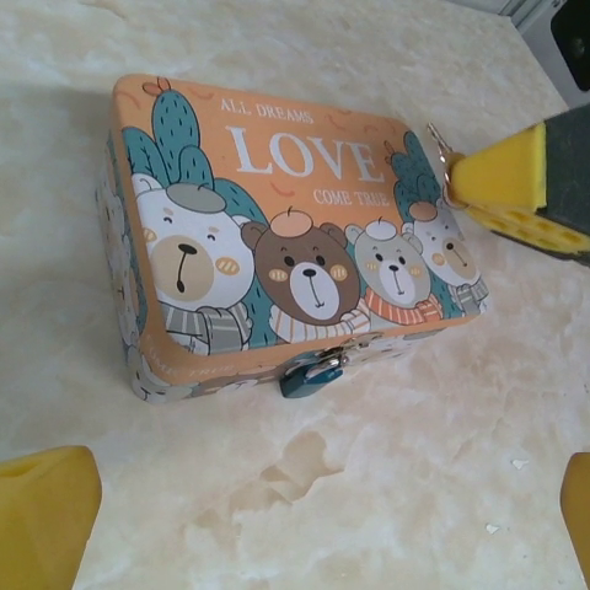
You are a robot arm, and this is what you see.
Q: Suppose the gripper slides to the right. Is it moving away from the tin at pixel (x=299, y=209)? Format: JSON
A: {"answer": true}
Q: How do I get the padlock at pixel (x=311, y=373) to the location of the tin at pixel (x=299, y=209)? Answer in camera directions: left/right, up/down, forward/back. Answer in cm. Count right and up and forward as positive. Format: JSON
A: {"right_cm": -0.5, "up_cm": 7.5, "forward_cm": -1.6}
